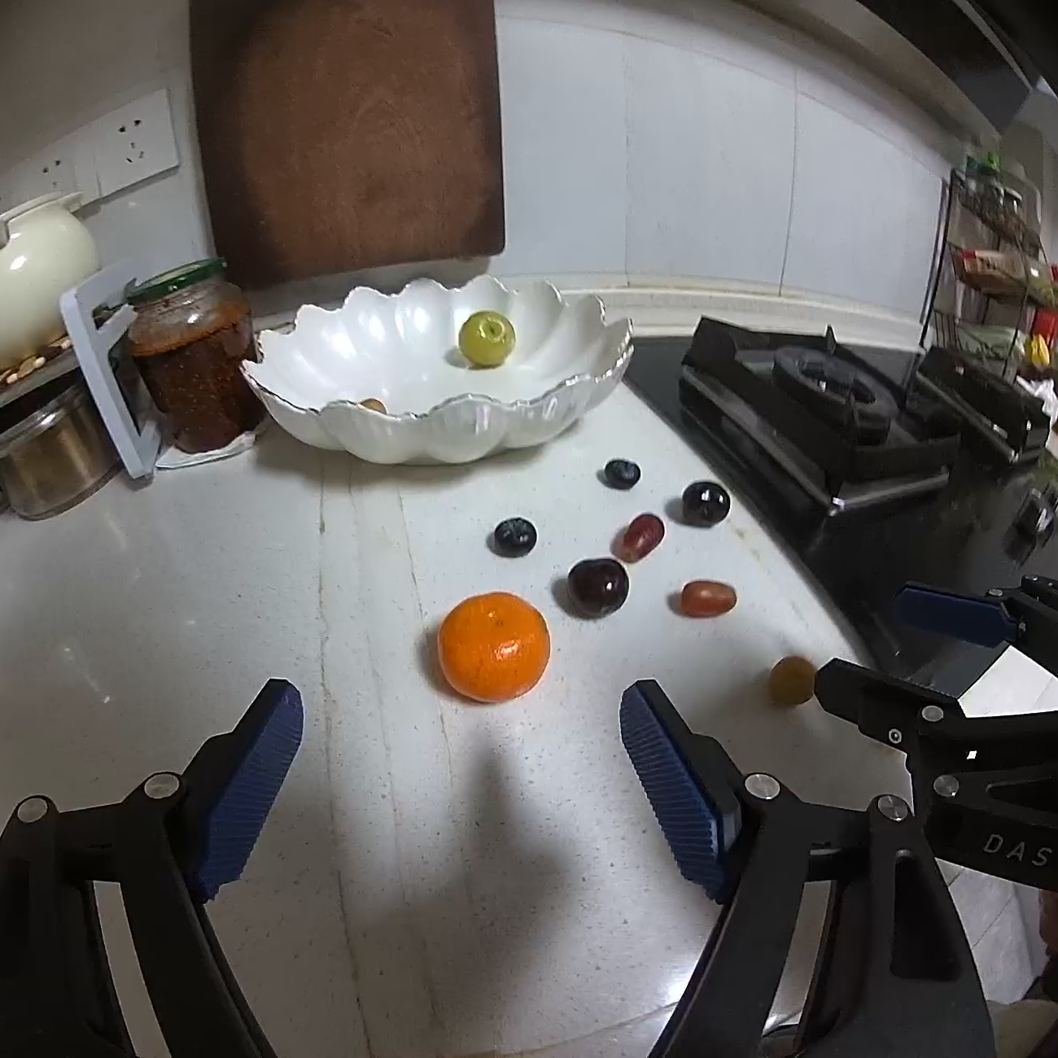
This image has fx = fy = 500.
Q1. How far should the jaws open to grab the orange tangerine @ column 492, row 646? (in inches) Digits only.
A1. 1.7

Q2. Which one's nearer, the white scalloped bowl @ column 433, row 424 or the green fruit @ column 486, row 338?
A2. white scalloped bowl

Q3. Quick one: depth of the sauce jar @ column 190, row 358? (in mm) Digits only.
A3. 301

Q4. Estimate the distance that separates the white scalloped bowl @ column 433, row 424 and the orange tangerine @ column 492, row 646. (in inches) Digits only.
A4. 4.9

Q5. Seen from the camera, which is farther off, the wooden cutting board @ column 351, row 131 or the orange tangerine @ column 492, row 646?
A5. wooden cutting board

